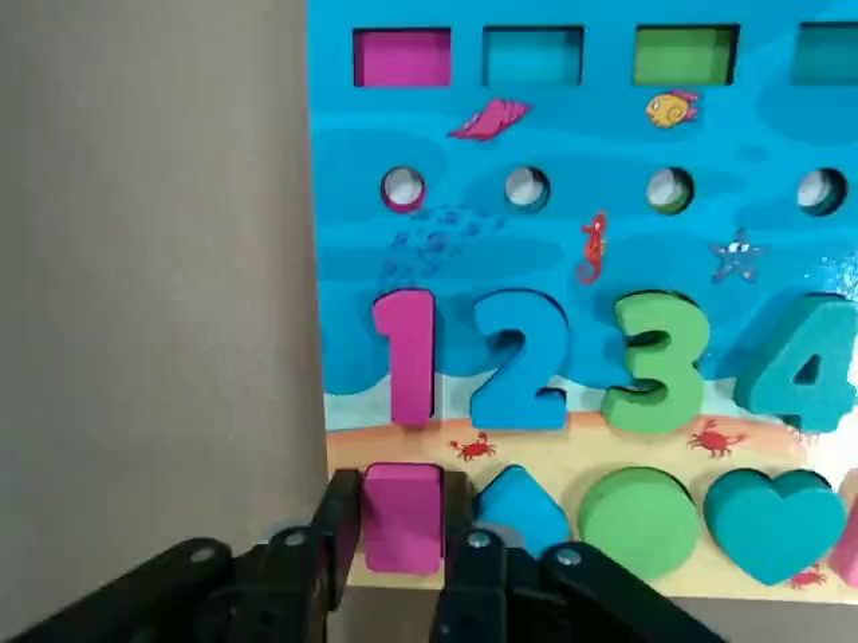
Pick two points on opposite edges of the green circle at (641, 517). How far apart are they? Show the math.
Physical span ≈ 3.5 cm
Endpoints: (594, 486), (692, 551)
Span in the image = √((692 - 594)² + (551 - 486)²) = 118 px
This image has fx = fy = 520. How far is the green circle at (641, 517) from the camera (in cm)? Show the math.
Distance from the camera = focal length · physical span / span in the image = 520 · 3.5 / 118 = 15.4 cm
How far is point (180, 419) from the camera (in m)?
0.165
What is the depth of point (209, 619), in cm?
9.3
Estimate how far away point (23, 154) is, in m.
0.148
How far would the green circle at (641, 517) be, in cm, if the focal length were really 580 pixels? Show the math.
Distance from the camera = focal length · physical span / span in the image = 580 · 3.5 / 118 = 17.2 cm
